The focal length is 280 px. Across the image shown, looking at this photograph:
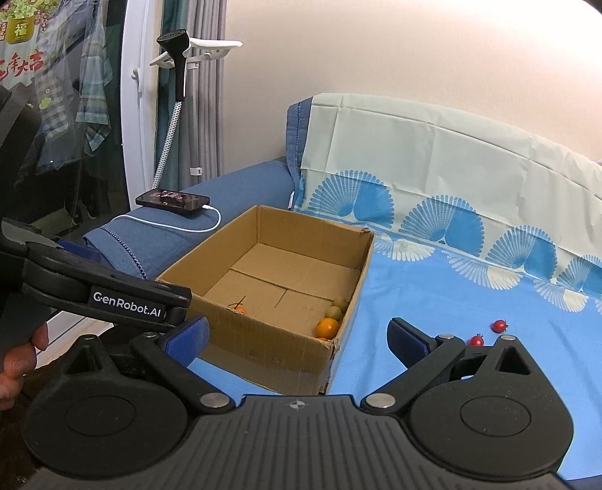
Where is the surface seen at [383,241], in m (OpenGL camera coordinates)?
(0.251, 0.033, -0.806)

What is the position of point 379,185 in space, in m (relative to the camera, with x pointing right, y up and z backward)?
(0.247, 0.205, -0.816)

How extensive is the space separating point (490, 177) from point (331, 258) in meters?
0.548

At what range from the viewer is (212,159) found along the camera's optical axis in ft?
3.860

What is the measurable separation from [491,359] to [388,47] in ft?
3.444

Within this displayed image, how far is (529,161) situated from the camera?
0.607 metres

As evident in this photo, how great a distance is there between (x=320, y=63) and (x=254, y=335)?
98.6 cm

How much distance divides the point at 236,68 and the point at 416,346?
1.292 m

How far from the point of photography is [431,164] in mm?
739

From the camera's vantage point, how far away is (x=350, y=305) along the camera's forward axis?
0.378 m

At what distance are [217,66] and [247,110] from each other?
0.848 ft

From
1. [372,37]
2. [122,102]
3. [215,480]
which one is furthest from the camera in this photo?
[122,102]

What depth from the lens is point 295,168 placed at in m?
0.900

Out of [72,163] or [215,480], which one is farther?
[72,163]

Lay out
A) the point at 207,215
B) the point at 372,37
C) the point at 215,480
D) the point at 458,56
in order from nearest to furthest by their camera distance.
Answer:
the point at 215,480 < the point at 207,215 < the point at 458,56 < the point at 372,37

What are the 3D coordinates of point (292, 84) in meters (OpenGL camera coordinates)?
(-0.022, 0.661, -0.971)

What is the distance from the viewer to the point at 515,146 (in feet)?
2.017

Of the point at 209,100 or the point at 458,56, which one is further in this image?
the point at 209,100

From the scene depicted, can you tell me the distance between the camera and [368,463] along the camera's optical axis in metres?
0.039

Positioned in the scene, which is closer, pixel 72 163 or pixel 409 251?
pixel 409 251

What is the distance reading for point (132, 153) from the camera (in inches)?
41.47

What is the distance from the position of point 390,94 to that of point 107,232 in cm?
93.5

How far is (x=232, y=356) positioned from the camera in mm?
389
